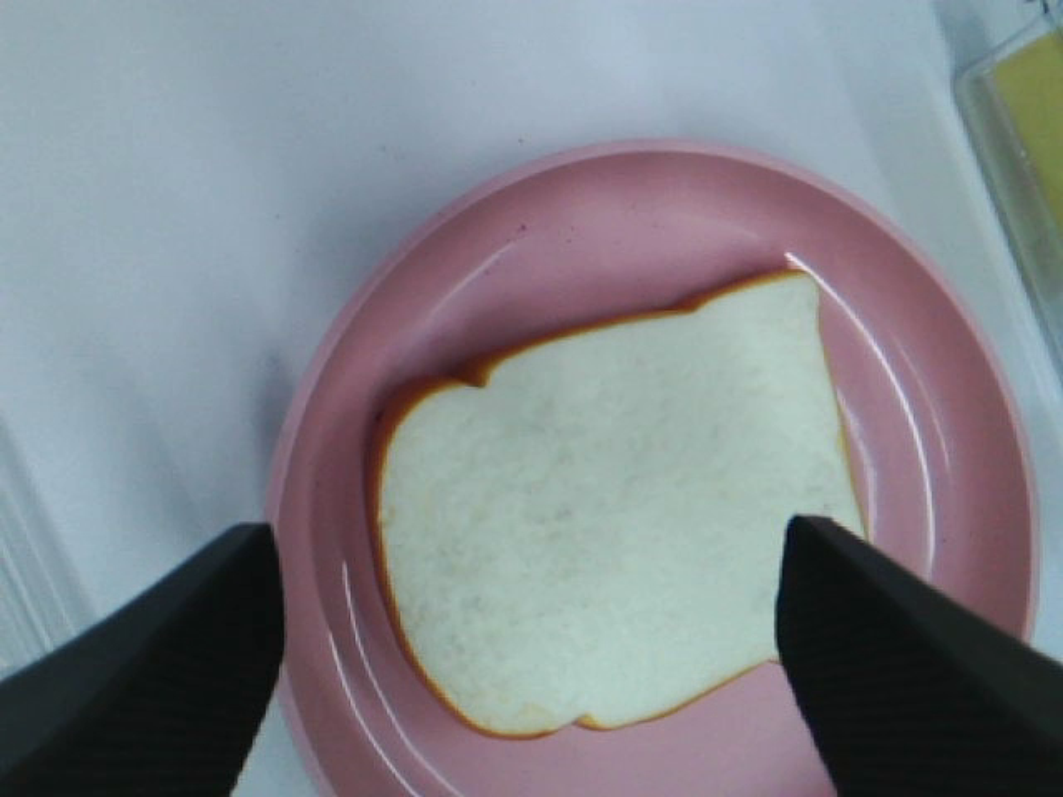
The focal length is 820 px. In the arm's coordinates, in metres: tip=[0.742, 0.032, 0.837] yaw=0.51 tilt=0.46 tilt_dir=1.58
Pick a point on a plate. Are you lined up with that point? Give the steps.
Plate: pixel (592, 233)
Spot straight below the gripper: (442, 503)
Gap right in the image ≈ 0.043 m
Gap up in the image ≈ 0.072 m
Image right, in the arm's axes = (cos(yaw), sin(yaw)) = (cos(0.51), sin(0.51)) = (0.873, 0.488)
Image up, in the arm's axes = (-sin(yaw), cos(yaw)) = (-0.488, 0.873)
Move = gap right · image right + gap up · image up = 0.043 · (0.873, 0.488) + 0.072 · (-0.488, 0.873) = (0.002, 0.084) m
New position = tip + move = (0.742, 0.032) + (0.002, 0.084) = (0.744, 0.116) m
Distance to move = √(0.002² + 0.084²) = 0.084 m
Lined up (within 0.02 m)? 0.084 ≥ 0.02, so no
